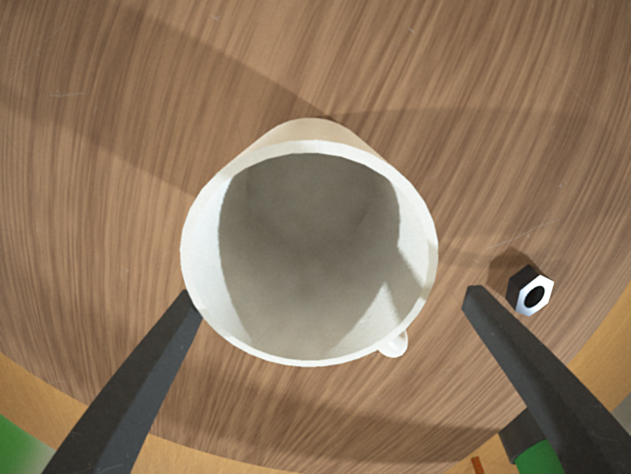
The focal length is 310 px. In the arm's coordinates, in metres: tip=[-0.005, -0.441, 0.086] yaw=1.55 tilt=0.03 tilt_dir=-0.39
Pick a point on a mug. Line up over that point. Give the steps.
Mug: at (309, 248)
Where the gripper would land: (328, 223)
Error right in the picture ≈ -0.010 m
Error up in the picture ≈ -0.015 m
Picture right, in the arm's axes = (cos(yaw), sin(yaw)) = (cos(1.55), sin(1.55)) = (0.021, 1.000)
Picture up, in the arm's axes = (-sin(yaw), cos(yaw)) = (-1.000, 0.021)
Move = error right × picture right + error up × picture up = -0.010 × (0.021, 1.000) + (-0.015) × (-1.000, 0.021) = (0.015, -0.010) m
Goal = tip + move = (-0.005, -0.441) + (0.015, -0.010) = (0.010, -0.451) m
Distance to move = √(0.015² + (-0.010)²) = 0.018 m
Already lined up (within 0.02 m)? 0.018 < 0.02, so yes
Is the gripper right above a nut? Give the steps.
Nut: at (523, 285)
Where the gripper would land: (328, 223)
Error right in the picture ≈ 0.138 m
Error up in the picture ≈ -0.041 m
Picture right, in the arm's axes = (cos(yaw), sin(yaw)) = (cos(1.55), sin(1.55)) = (0.021, 1.000)
Picture up, in the arm's axes = (-sin(yaw), cos(yaw)) = (-1.000, 0.021)
Move = error right × picture right + error up × picture up = 0.138 × (0.021, 1.000) + (-0.041) × (-1.000, 0.021) = (0.044, 0.137) m
Goal = tip + move = (-0.005, -0.441) + (0.044, 0.137) = (0.039, -0.304) m
Distance to move = √(0.044² + 0.137²) = 0.144 m
Lined up (within 0.02 m)? 0.144 ≥ 0.02, so no
